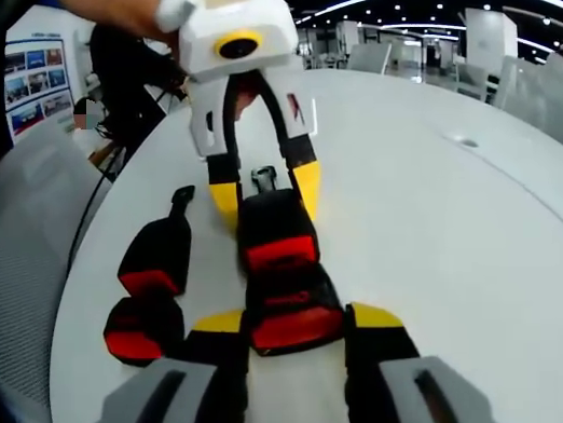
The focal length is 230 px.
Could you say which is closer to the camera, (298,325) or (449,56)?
(298,325)

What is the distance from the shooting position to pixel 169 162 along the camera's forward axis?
360 mm

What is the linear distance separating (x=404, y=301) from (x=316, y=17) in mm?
6758

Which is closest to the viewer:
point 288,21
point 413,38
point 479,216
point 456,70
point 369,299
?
point 288,21

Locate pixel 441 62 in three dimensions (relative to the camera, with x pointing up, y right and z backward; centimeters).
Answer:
(363.6, 385.6, -359.0)

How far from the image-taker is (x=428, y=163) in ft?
0.82

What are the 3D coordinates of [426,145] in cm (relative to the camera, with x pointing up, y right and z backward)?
(10.3, 22.5, -29.2)

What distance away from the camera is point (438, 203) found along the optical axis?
0.618 ft

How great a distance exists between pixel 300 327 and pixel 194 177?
25.6 cm

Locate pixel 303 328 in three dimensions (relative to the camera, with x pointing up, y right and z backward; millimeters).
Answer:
(-56, 10, -99)

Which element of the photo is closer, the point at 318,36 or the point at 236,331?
the point at 236,331

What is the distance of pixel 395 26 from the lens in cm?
385.1

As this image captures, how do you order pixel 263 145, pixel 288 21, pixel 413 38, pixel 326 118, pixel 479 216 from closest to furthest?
pixel 288 21, pixel 479 216, pixel 263 145, pixel 326 118, pixel 413 38

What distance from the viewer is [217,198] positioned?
0.17 meters

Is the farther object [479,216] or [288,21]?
[479,216]

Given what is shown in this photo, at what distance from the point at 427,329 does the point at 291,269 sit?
94mm

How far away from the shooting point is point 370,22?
4092 mm

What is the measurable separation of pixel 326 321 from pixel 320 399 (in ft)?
0.15

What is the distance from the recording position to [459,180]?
212mm

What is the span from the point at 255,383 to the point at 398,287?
0.353 ft

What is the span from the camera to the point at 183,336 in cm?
11.9

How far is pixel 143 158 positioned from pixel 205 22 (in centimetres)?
43.5

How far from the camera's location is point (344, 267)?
153 millimetres
